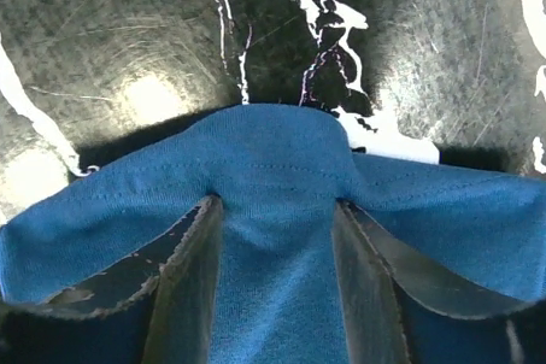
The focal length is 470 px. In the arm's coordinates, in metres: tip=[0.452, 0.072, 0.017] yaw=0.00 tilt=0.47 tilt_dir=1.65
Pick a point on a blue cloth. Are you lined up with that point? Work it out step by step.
Blue cloth: at (280, 163)
Going straight down, the gripper lands at: (275, 208)
Gap right in the picture: about 0.002 m
Gap up in the picture: about 0.019 m
Picture right, in the arm's axes = (cos(yaw), sin(yaw)) = (cos(0.00), sin(0.00)) = (1.000, 0.000)
Picture up, in the arm's axes = (-sin(yaw), cos(yaw)) = (0.000, 1.000)
Move = gap right * picture right + gap up * picture up = 0.002 * (1.000, 0.000) + 0.019 * (0.000, 1.000) = (0.002, 0.019) m
New position = tip + move = (0.452, 0.072) + (0.002, 0.019) = (0.454, 0.091) m
Length of the move = sqrt(0.002^2 + 0.019^2) = 0.019 m
Lined up (within 0.02 m)? 0.019 < 0.02, so yes
